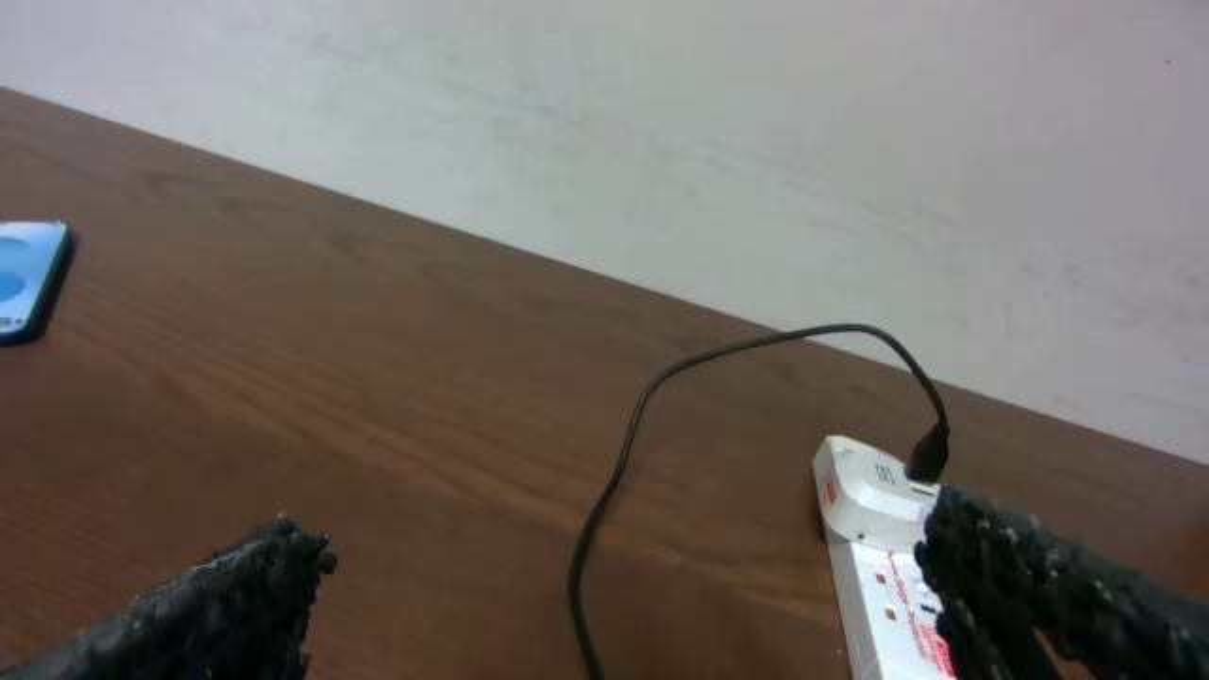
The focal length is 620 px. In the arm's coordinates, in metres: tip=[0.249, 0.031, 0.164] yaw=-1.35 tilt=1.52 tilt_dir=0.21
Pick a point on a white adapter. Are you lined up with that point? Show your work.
White adapter: at (875, 503)
Where the gripper would land if lowered vertically: below the picture
Offset right in the picture ≈ 0.174 m
Offset up in the picture ≈ 0.175 m
Picture right, in the arm's axes = (cos(yaw), sin(yaw)) = (cos(-1.35), sin(-1.35)) = (0.219, -0.976)
Picture up, in the arm's axes = (-sin(yaw), cos(yaw)) = (0.976, 0.219)
Move = offset right · picture right + offset up · picture up = 0.174 · (0.219, -0.976) + 0.175 · (0.976, 0.219) = (0.209, -0.131) m
New position = tip + move = (0.249, 0.031) + (0.209, -0.131) = (0.458, -0.100) m
Distance to move = √(0.209² + (-0.131)²) = 0.247 m
Lined up (within 0.02 m)? 0.247 ≥ 0.02, so no
